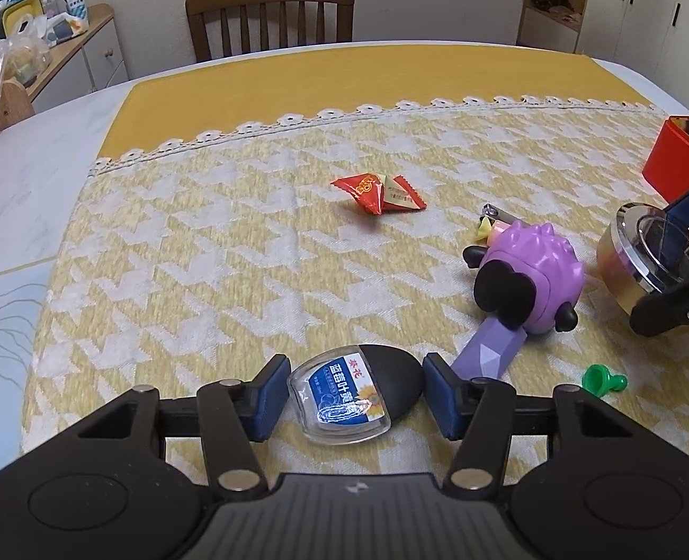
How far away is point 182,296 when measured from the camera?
19.8 cm

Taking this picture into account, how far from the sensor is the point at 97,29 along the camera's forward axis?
62.6 centimetres

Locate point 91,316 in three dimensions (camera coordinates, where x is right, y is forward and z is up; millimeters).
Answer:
(-142, 189, -21)

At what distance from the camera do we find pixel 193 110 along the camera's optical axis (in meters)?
0.327

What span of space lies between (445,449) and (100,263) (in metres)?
0.218

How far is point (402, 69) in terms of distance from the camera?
0.377 m

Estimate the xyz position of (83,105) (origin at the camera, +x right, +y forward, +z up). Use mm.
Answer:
(-323, 374, 211)

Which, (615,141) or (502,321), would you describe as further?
(615,141)

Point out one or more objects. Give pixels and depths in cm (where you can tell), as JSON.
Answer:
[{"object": "green peg", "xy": [604, 380], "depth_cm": 15.0}, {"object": "small clear-and-black case", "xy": [355, 392]}, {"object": "purple spiky toy", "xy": [533, 281], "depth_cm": 15.6}]

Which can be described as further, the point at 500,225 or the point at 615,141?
the point at 615,141

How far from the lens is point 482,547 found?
45mm

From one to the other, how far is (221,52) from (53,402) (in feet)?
3.442

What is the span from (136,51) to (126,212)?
0.937 metres

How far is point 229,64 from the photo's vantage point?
398 millimetres

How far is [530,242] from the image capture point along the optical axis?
0.162 metres

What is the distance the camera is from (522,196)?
246mm

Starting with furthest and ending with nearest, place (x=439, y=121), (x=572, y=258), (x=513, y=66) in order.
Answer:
(x=513, y=66)
(x=439, y=121)
(x=572, y=258)

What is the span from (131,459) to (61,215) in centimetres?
27.0
